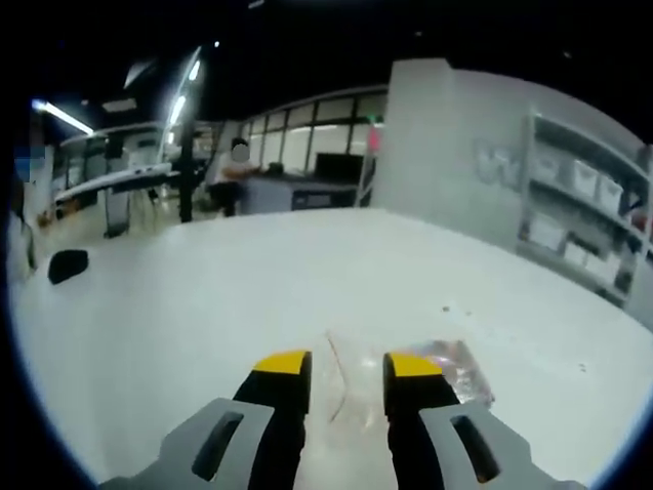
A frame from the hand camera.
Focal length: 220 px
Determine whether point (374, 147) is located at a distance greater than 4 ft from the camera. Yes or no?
yes
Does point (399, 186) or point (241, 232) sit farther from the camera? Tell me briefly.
Point (399, 186), I'd say.
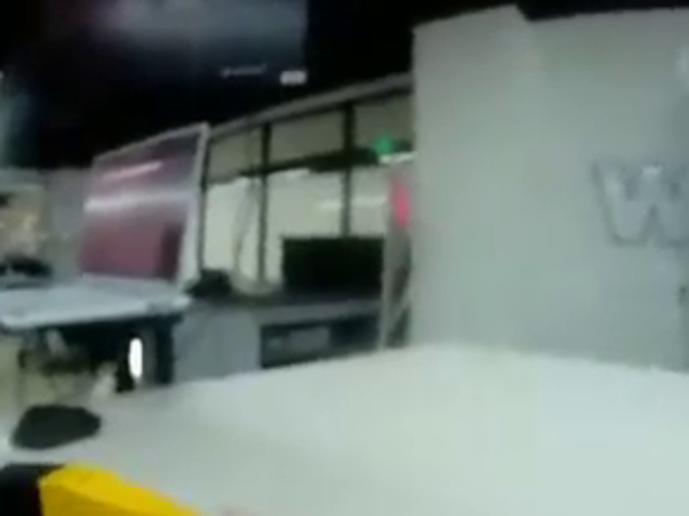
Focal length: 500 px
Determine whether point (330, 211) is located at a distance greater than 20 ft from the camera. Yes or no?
no
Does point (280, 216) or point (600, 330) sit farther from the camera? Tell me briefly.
Point (280, 216), I'd say.
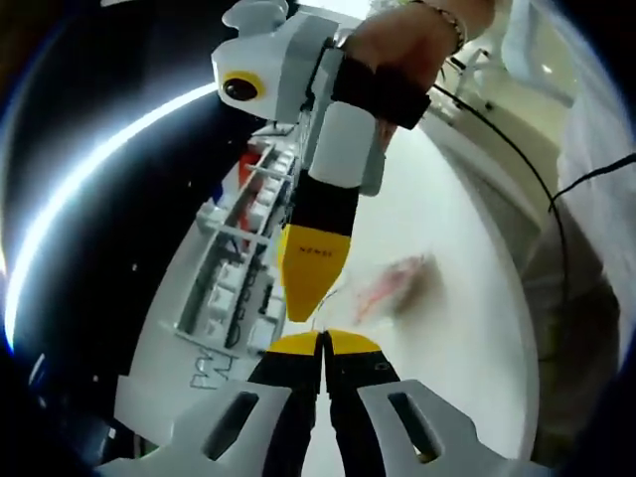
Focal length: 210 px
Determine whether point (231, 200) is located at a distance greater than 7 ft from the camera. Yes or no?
yes
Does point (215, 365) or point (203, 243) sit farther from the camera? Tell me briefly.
Point (203, 243), I'd say.
